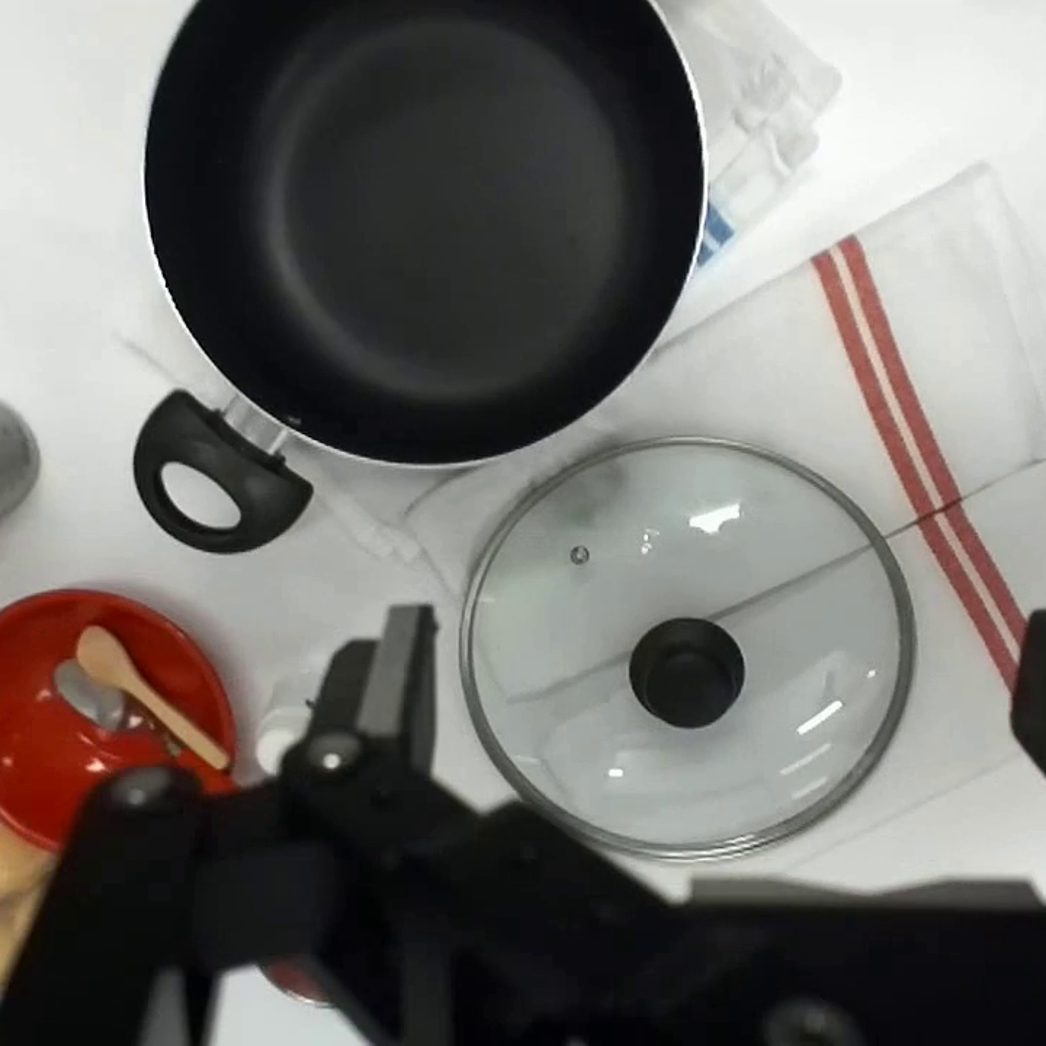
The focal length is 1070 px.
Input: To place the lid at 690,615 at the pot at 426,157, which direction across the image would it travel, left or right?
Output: left
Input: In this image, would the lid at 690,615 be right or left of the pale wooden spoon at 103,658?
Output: right
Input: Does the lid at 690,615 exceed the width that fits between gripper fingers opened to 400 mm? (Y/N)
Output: N
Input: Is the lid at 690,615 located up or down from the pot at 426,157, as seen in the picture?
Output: down
